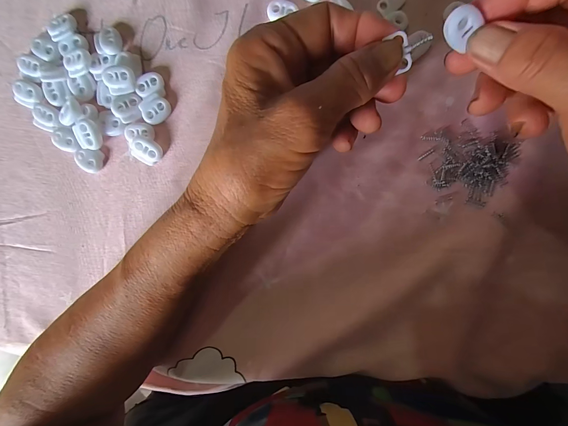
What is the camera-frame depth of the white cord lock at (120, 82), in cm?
20.6
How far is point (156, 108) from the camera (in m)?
0.208
